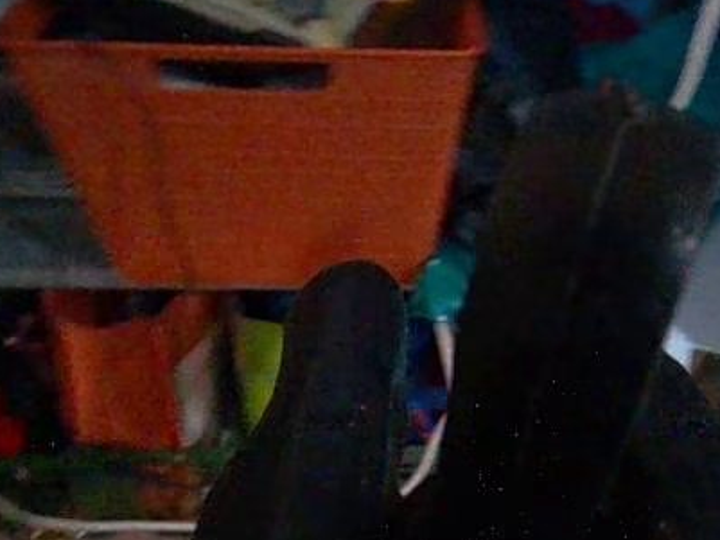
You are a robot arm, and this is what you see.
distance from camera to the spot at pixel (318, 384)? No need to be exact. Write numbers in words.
seven centimetres
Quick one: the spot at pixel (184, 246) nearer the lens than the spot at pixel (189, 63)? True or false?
false
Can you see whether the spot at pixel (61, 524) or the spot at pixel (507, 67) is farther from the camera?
the spot at pixel (61, 524)
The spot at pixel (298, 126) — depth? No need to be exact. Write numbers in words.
forty-seven centimetres
